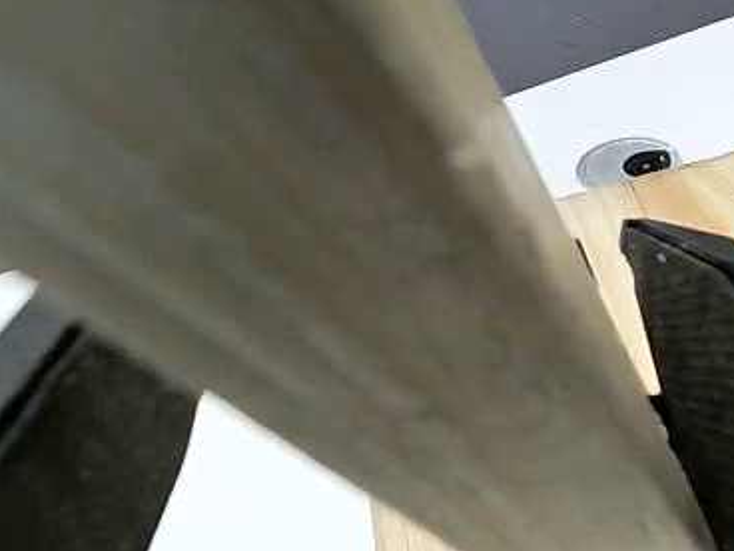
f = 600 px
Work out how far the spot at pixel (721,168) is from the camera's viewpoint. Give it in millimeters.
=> It's 268 mm away.
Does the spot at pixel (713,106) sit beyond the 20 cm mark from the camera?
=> Yep
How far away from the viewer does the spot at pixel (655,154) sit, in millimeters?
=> The camera is 322 mm from the spot at pixel (655,154).
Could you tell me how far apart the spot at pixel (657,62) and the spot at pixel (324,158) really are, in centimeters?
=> They're about 43.9 cm apart.
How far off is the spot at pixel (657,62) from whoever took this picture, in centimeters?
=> The camera is 39.6 cm from the spot at pixel (657,62).
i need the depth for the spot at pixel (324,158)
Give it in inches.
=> Roughly 1.5 in from the viewpoint.
